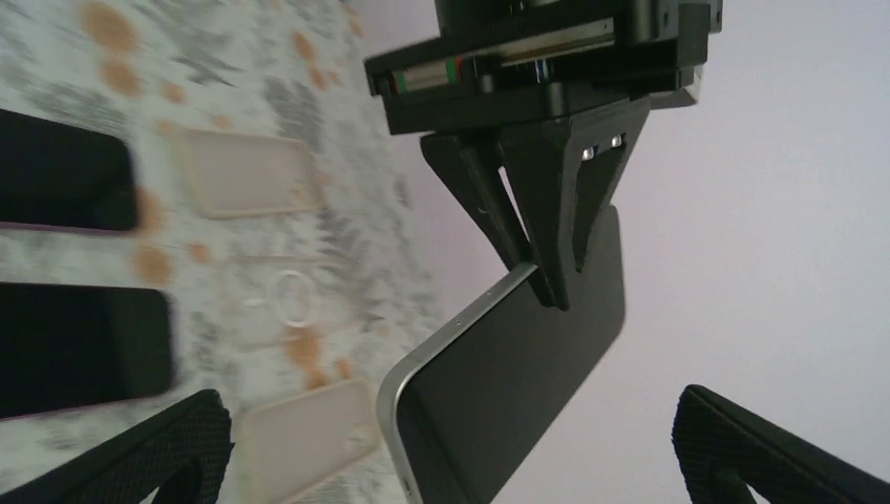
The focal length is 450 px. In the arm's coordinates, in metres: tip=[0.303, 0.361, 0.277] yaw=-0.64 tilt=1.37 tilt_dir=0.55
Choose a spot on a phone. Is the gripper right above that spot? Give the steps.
Phone: at (84, 340)
Spot straight below the gripper: left of the image
Gap right in the image ~ 0.006 m
Gap up in the image ~ 0.092 m
Image right, in the arm's axes = (cos(yaw), sin(yaw)) = (cos(-0.64), sin(-0.64)) = (0.802, -0.597)
Image up, in the arm's axes = (-sin(yaw), cos(yaw)) = (0.597, 0.802)
Move = gap right * image right + gap up * image up = 0.006 * (0.802, -0.597) + 0.092 * (0.597, 0.802) = (0.060, 0.070) m
New position = tip + move = (0.303, 0.361) + (0.060, 0.070) = (0.363, 0.431) m
Length of the move = sqrt(0.060**2 + 0.070**2) = 0.092 m
Lined up (within 0.02 m)? 0.092 >= 0.02, so no
